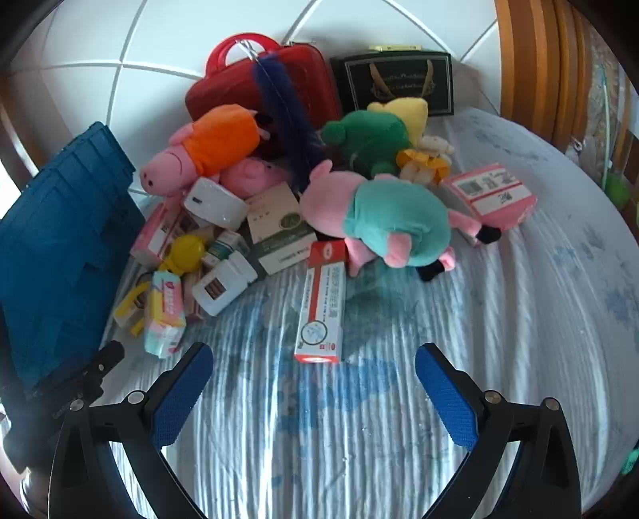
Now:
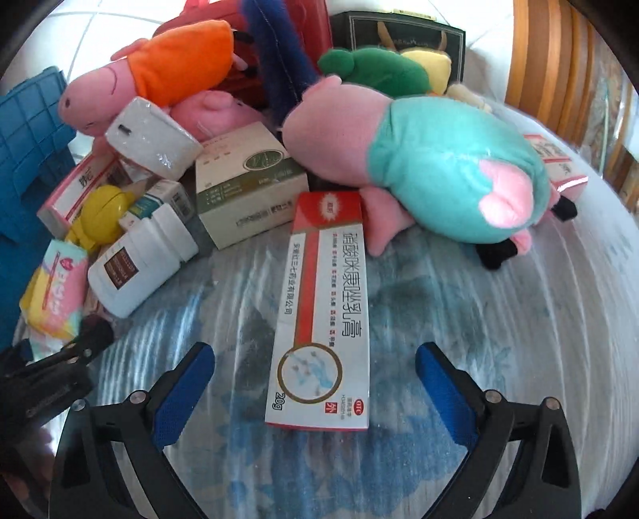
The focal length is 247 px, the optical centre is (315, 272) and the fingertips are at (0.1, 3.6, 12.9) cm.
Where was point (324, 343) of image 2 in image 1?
[320, 320]
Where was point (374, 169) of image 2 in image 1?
[347, 231]
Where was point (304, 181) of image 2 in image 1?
[314, 236]
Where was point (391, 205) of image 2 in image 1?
[361, 248]
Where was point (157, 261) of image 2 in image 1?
[235, 284]
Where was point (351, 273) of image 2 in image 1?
[334, 288]
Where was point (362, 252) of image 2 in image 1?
[342, 277]
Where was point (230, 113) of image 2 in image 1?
[264, 177]
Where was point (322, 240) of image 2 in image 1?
[323, 271]
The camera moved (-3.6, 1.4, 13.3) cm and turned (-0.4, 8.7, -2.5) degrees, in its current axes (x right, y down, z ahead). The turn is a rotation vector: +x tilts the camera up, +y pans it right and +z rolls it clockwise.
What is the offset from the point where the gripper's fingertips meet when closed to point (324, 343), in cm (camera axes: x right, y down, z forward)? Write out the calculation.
In image 1: (320, 320)
Lens distortion: small
With the camera's turn undone = (320, 320) rotated by (0.4, -8.7, 2.5) degrees = (280, 318)
Shift in x = 280 - 324 = -44 px
Pixels from centre = 280 - 315 = -35 px
Depth = (focal length × move right - pixels from centre × move ahead) / shift = (247 × (-3.6) - (-35) × 13.3) / (-44) = (-889.2 - (-465.5)) / (-44) = -423.7 / (-44) = 9.6 cm
Right of the camera = (x - centre x) × depth / focal length = (324 - 315) × 9.6 / 247 = 0.3 cm
Down from the camera = (y - centre y) × depth / focal length = (343 - 272) × 9.6 / 247 = 2.8 cm
Offset = (right, down, depth) - fingertips = (0.3, 2.8, 9.6) - (0.1, 3.6, 12.9) = (0.2, -0.8, -3.3) cm
If I closed now, would that point be between the fingertips? maybe
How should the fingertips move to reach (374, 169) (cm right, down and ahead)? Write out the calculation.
In image 1: (347, 231)
Lens distortion: small
With the camera's turn undone = (347, 231) rotated by (0.4, -8.7, 2.5) degrees = (311, 230)
Shift in x = 311 - 374 = -63 px
Pixels from centre = 311 - 315 = -4 px
Depth = (focal length × move right - pixels from centre × move ahead) / shift = (247 × (-3.6) - (-4) × 13.3) / (-63) = (-889.2 - (-53.2)) / (-63) = -836 / (-63) = 13.3 cm
Right of the camera ≈ 3.4 cm
Down from the camera ≈ -6.1 cm
Offset = (right, down, depth) - fingertips = (3.4, -6.1, 13.3) - (0.1, 3.6, 12.9) = (3.3, -9.7, 0.4) cm
If I closed now, would that point be between the fingertips? no
